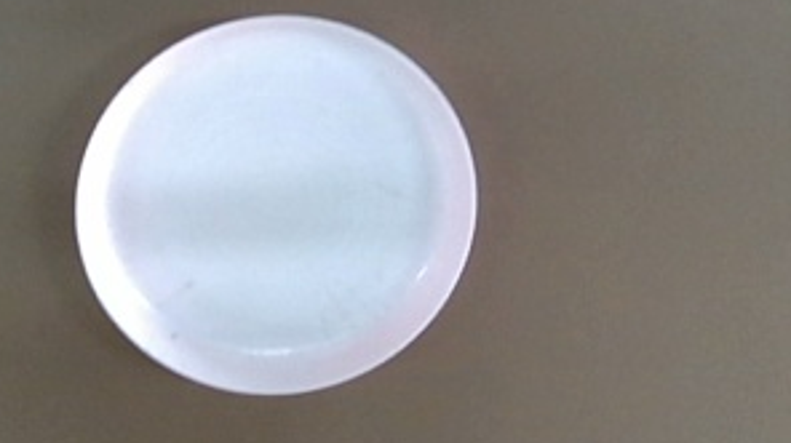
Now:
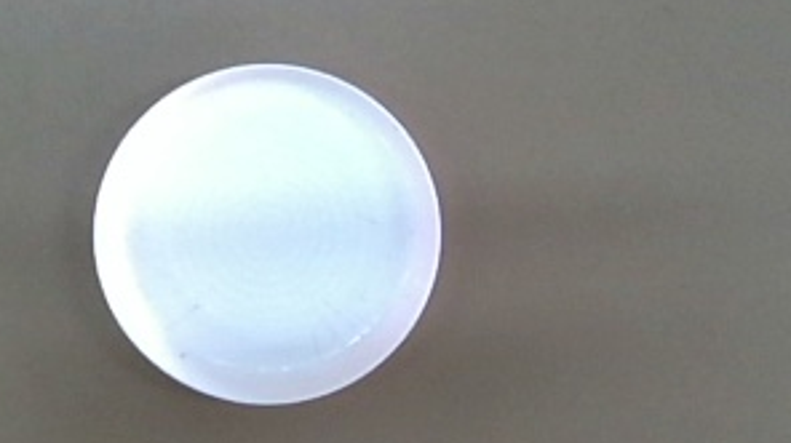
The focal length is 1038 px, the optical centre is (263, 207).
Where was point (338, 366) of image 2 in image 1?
[347, 351]
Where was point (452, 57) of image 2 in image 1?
[501, 9]
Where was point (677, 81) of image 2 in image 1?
[751, 45]
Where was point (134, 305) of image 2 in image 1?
[119, 282]
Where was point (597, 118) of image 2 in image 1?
[657, 85]
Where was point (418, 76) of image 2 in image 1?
[459, 29]
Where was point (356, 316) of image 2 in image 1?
[370, 296]
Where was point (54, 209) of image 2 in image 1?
[26, 171]
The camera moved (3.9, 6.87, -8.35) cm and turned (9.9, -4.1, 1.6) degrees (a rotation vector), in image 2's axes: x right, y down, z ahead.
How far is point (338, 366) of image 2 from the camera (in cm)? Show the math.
Same point in image 1: (347, 351)
Lens distortion: small
Corrected for the turn = (347, 351) rotated by (-9.9, 4.1, -1.6) degrees = (434, 539)
Parallax in y = 539 - 366 = 173 px
Pixels from centre = 539 - 207 = 332 px
Depth = (focal length × move down - pixels from centre × move ahead) / parallax = (1038 × 6.87 - 332 × (-8.35)) / 173 = (7131.06 - (-2772.2)) / 173 = 9903.26 / 173 = 57.2 cm
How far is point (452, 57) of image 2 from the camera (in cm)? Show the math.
Same point in image 1: (501, 9)
Lens distortion: small
Corrected for the turn = (501, 9) rotated by (-9.9, 4.1, -1.6) degrees = (572, 181)
Parallax in y = 181 - 57 = 124 px
Pixels from centre = 181 - 207 = -26 px
Depth = (focal length × move down - pixels from centre × move ahead) / parallax = (1038 × 6.87 - (-26) × (-8.35)) / 124 = (7131.06 - 217.1) / 124 = 6913.96 / 124 = 55.8 cm
